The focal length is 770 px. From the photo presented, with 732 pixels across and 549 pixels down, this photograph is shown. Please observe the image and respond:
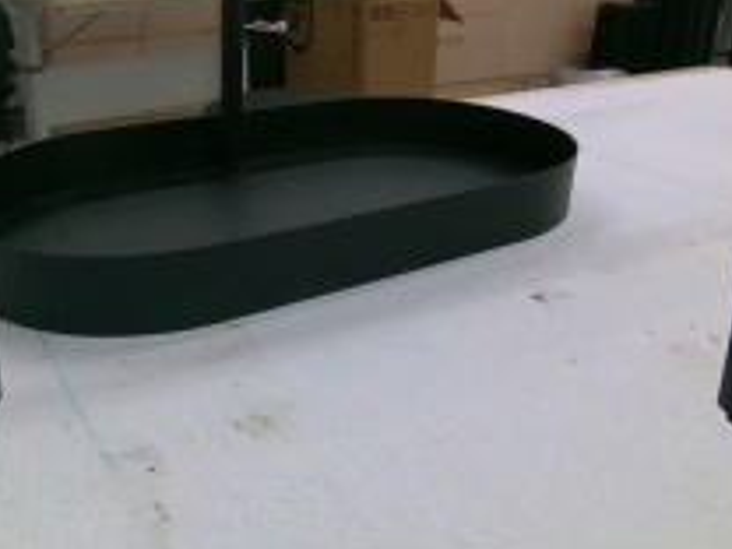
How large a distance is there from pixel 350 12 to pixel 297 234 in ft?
7.282

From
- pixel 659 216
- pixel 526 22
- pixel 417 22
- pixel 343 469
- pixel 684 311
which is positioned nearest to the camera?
pixel 343 469

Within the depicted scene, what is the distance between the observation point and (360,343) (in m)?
0.261

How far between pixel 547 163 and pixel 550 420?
20.6 cm

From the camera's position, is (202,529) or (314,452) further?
(314,452)

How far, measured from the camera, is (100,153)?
0.365 metres

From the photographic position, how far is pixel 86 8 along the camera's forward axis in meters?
1.295

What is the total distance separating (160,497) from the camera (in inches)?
7.48

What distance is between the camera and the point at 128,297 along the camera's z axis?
250mm

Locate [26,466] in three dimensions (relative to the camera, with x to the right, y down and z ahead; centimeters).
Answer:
(-9.0, 5.1, 19.7)

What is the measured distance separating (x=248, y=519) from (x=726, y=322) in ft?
0.625

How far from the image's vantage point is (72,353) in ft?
0.804

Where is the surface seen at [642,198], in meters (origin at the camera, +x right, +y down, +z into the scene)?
(0.138, -0.039, 0.402)

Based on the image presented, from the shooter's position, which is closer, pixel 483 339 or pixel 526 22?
pixel 483 339

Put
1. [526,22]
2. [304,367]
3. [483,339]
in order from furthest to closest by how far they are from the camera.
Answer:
[526,22], [483,339], [304,367]

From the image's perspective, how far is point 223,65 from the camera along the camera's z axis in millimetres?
379

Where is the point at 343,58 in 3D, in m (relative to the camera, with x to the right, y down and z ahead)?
(-0.078, -0.705, 2.453)

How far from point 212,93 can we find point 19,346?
1978 millimetres

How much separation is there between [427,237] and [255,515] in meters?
0.151

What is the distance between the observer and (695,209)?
1.282ft

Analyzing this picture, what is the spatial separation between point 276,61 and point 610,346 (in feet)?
8.529

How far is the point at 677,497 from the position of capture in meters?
0.203

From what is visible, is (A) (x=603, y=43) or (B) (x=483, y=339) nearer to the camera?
(B) (x=483, y=339)
